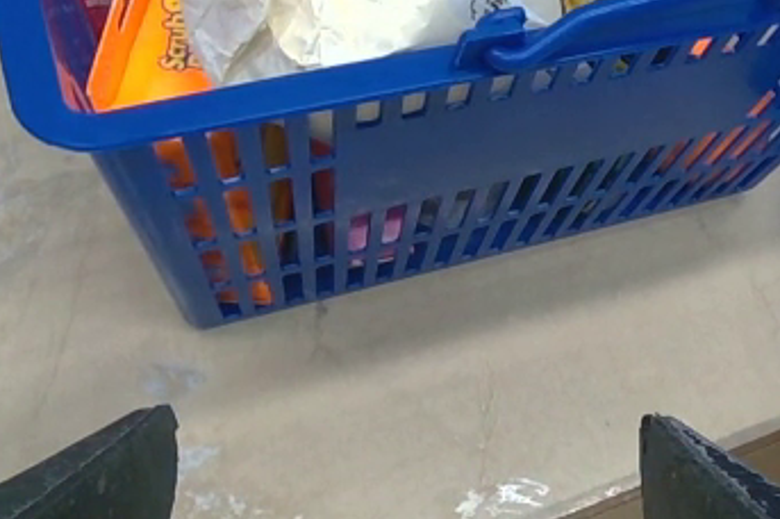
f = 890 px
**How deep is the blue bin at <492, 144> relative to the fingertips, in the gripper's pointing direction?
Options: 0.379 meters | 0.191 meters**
0.191 meters

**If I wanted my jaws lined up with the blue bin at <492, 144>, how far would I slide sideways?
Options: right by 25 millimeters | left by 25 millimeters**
right by 25 millimeters

